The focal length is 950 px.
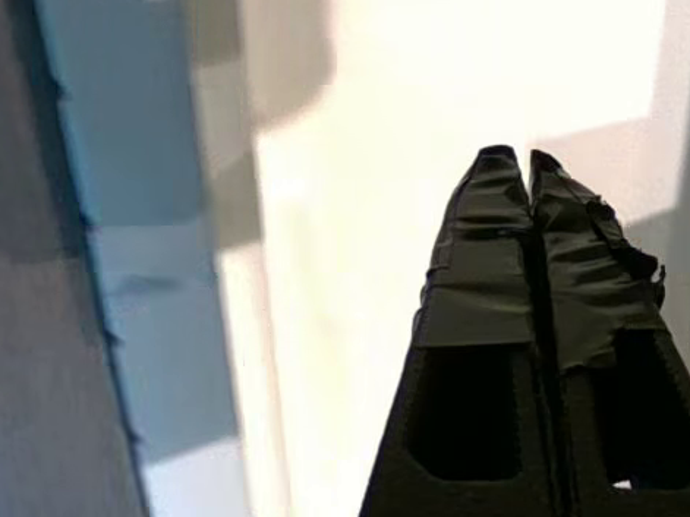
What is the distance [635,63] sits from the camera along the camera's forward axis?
0.925 ft

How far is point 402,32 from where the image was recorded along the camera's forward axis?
26.1 centimetres

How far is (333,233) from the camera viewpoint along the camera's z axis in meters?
0.292

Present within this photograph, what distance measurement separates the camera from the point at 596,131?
0.960ft

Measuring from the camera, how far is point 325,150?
0.902ft

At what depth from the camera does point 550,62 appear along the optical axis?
0.906 feet

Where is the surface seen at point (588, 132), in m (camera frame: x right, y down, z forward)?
(0.077, -0.040, 0.292)

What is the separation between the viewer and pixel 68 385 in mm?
654

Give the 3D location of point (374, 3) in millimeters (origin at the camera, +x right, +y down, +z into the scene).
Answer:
(8, -69, 254)

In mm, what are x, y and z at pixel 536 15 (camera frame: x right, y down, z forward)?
(56, -70, 268)

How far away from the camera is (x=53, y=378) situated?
0.648 metres

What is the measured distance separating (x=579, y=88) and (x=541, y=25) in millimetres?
25

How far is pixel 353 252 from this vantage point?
0.298 metres
